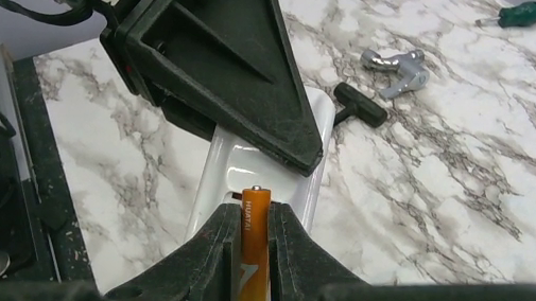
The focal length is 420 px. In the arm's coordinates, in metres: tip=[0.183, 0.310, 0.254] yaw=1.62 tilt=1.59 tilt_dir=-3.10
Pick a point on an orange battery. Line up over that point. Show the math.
Orange battery: at (256, 199)
Going straight down, the gripper lands at: (255, 214)
Offset right in the image ≈ 0.001 m
Offset up in the image ≈ 0.003 m
Image right, in the arm's axes = (cos(yaw), sin(yaw)) = (cos(1.62), sin(1.62)) = (-0.049, 0.999)
Image up, in the arm's axes = (-sin(yaw), cos(yaw)) = (-0.999, -0.049)
Move = offset right · image right + offset up · image up = 0.001 · (-0.049, 0.999) + 0.003 · (-0.999, -0.049) = (-0.003, 0.001) m
Target = tip + move = (0.183, 0.310) + (-0.003, 0.001) = (0.180, 0.311) m
Distance to move = √((-0.003)² + 0.001²) = 0.003 m
Lined up before moving (within 0.02 m)? 0.003 < 0.02, so yes
